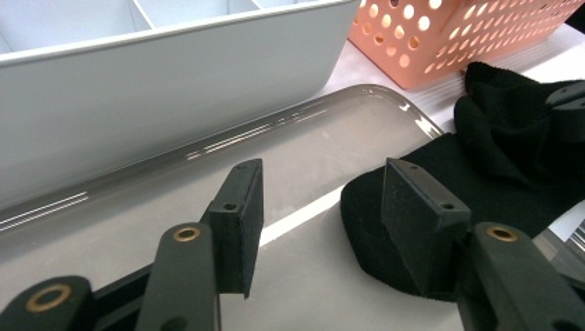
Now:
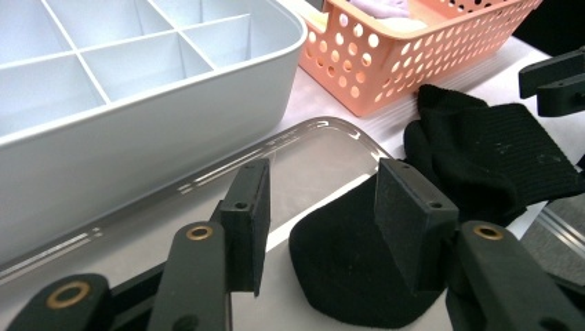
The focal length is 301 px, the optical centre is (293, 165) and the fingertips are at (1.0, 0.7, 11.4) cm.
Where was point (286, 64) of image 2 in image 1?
[338, 16]
